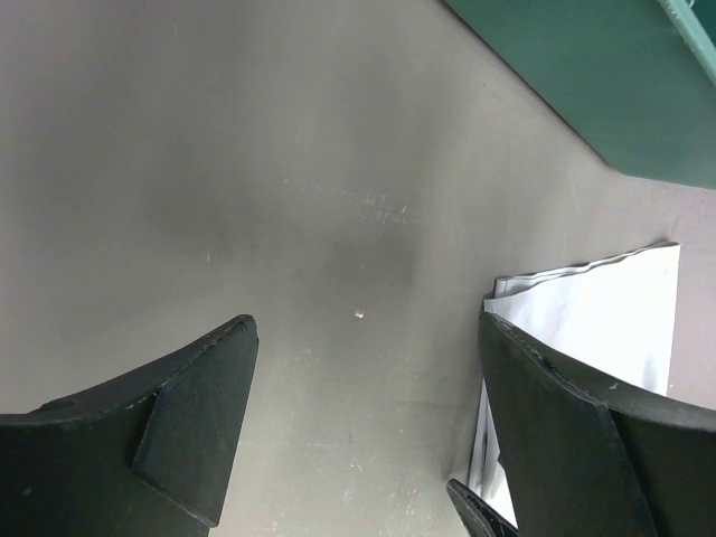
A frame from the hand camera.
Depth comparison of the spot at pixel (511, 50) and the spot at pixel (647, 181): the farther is the spot at pixel (647, 181).
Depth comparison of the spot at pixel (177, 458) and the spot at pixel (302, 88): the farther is the spot at pixel (302, 88).
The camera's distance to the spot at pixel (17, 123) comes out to 12.7 centimetres.
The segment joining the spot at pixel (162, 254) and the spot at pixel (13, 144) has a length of 5.2 centimetres.
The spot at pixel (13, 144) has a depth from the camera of 12.8 centimetres.
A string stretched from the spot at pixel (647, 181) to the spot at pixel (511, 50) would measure 13.0 centimetres.
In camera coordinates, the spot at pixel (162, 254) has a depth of 15.2 centimetres.
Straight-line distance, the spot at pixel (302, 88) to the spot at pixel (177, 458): 12.5 centimetres.
